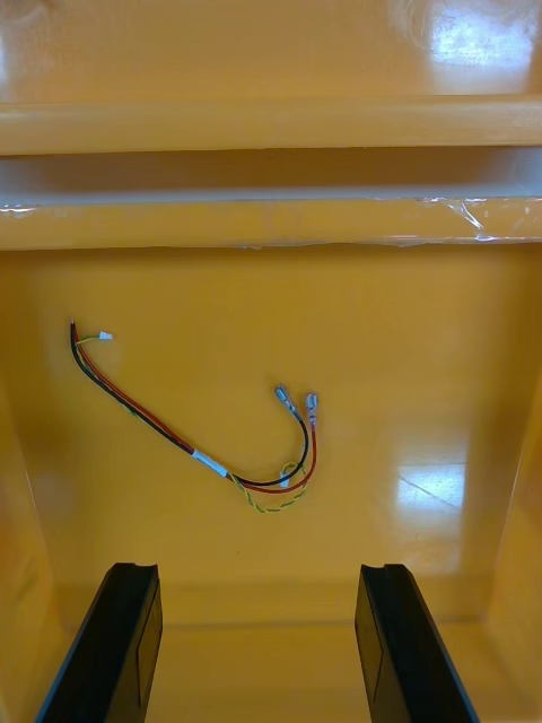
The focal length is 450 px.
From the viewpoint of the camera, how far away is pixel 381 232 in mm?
160

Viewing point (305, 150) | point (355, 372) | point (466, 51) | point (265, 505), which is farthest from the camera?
point (265, 505)

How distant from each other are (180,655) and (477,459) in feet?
0.800

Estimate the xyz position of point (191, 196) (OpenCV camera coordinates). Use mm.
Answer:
(-34, -80, 214)

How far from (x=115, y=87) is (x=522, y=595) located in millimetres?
368

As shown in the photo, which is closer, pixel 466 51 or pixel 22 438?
pixel 466 51

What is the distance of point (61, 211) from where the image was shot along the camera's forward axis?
15.4cm

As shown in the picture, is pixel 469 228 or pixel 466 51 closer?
pixel 469 228

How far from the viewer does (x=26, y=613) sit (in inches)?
11.01

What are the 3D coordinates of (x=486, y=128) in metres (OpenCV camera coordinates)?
(0.075, -0.078, 0.148)

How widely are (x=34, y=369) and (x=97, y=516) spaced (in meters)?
0.105

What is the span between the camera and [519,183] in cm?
21.4

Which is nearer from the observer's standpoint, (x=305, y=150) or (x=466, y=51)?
(x=305, y=150)

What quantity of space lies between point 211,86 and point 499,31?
127 mm

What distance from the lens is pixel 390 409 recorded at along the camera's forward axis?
0.844 ft

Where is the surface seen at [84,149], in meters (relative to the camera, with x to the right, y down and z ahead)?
(-0.059, -0.070, 0.146)

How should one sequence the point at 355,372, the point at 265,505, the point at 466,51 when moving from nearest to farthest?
1. the point at 466,51
2. the point at 355,372
3. the point at 265,505

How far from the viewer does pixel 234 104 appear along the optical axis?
143mm

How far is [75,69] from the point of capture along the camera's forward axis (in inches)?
7.59

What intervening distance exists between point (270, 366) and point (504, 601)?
23.6cm

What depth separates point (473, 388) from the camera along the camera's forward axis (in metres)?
0.254

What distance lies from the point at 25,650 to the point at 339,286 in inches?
11.57

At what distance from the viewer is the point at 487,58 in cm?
19.4
